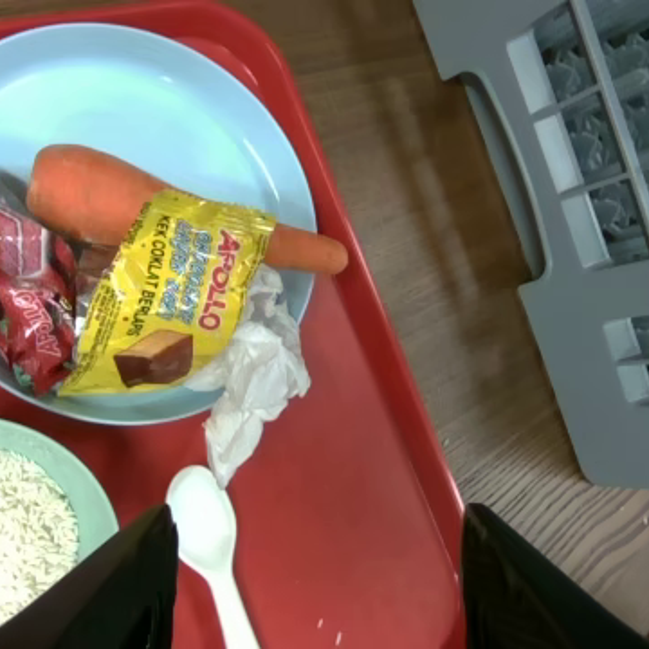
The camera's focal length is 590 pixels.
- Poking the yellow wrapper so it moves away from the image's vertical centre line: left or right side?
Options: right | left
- right
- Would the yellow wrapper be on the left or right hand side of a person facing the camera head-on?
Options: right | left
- right
